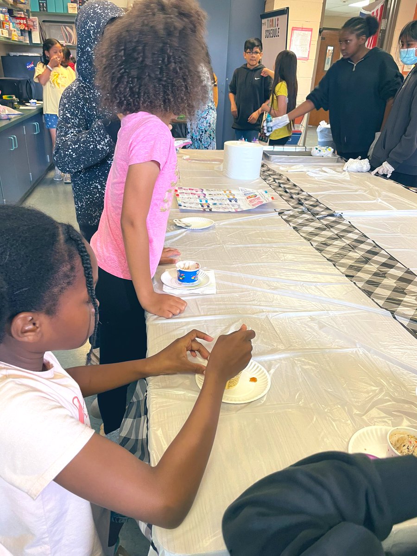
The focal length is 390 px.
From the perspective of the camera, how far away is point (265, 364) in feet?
2.51

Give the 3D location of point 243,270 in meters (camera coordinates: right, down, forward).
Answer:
(0.10, -0.02, 1.14)

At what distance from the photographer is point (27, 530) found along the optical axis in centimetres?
56

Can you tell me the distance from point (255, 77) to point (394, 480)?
177 inches

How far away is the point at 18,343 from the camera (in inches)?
22.5

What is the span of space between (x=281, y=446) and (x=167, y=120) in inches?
32.1

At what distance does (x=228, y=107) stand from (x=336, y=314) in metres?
5.23

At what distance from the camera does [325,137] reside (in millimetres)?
2963

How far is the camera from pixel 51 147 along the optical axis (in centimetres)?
488

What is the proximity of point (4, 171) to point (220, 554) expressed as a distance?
133 inches

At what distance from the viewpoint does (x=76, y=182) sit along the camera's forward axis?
58.0 inches

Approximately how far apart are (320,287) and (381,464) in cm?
69

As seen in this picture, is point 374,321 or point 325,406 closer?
point 325,406

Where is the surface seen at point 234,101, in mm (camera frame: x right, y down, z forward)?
(291, -2001, 4406)

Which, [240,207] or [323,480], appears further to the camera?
[240,207]

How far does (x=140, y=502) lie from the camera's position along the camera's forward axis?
1.60 ft

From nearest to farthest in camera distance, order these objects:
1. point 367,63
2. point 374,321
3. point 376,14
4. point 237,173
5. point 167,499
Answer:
point 167,499, point 374,321, point 237,173, point 367,63, point 376,14

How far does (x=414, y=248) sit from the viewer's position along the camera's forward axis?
4.30ft

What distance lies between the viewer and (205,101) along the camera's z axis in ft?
3.45

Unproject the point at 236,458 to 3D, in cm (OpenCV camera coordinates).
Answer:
(4, 26, 57)

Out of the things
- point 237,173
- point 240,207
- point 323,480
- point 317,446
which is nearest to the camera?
point 323,480

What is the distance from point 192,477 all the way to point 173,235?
96 cm

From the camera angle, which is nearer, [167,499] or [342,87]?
[167,499]
